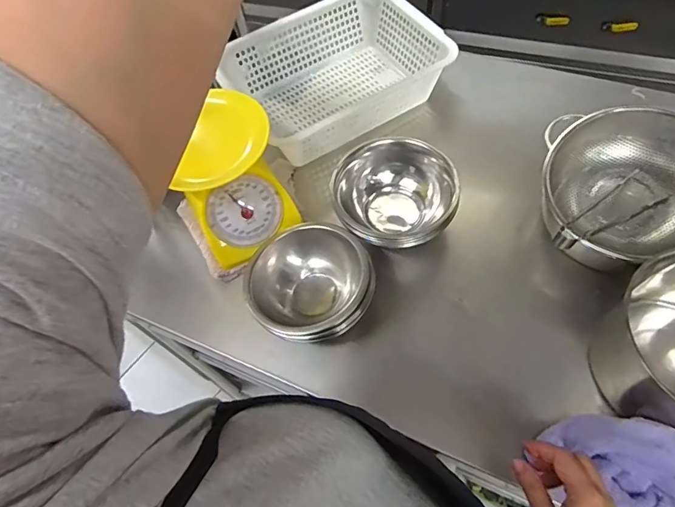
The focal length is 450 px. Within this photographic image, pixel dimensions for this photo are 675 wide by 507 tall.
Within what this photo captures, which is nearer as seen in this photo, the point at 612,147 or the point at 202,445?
the point at 202,445

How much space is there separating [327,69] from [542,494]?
2.562ft

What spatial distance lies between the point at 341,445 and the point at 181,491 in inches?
3.62

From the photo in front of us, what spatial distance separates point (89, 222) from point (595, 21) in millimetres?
1602

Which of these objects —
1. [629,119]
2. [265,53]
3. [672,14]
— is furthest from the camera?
[672,14]

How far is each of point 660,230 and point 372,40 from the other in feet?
2.01

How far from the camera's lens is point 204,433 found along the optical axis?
228 mm

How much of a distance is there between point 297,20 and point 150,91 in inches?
31.50

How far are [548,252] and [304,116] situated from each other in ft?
1.59

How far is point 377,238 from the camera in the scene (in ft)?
2.07

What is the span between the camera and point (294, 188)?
75.8cm

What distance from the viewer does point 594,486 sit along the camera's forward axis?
0.36 m

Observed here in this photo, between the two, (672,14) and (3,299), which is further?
(672,14)

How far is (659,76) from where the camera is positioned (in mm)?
1351

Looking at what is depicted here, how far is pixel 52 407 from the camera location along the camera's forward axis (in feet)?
0.43

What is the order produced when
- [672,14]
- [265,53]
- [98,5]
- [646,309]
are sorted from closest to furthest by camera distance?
[98,5] → [646,309] → [265,53] → [672,14]

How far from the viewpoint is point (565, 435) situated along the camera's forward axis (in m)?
0.50

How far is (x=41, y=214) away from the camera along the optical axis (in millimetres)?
114

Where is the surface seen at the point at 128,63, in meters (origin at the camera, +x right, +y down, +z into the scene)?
(-0.054, -0.049, 0.118)

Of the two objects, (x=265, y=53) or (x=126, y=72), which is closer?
(x=126, y=72)

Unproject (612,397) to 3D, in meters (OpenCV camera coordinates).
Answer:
(0.327, 0.170, 0.524)

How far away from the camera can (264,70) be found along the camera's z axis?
2.771 feet

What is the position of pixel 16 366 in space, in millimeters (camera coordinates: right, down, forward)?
(-82, 29, 118)
